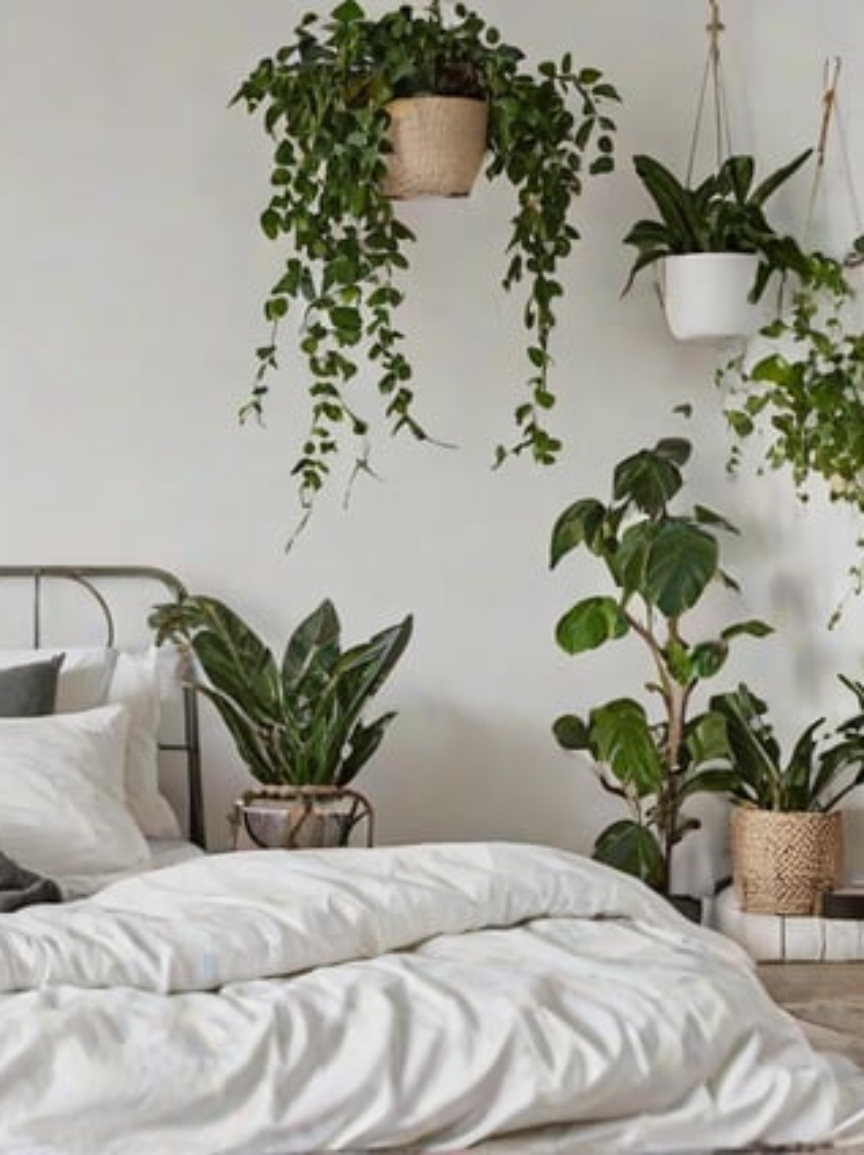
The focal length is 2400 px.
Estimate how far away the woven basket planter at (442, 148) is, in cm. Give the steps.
Opposite edges: (436, 95), (436, 198)
Real span: about 25.5 cm
Apparent span = 198 - 95 = 103 px
Depth = focal length * real span / apparent span = 2400 * 25.5 / 103 = 594.2 cm
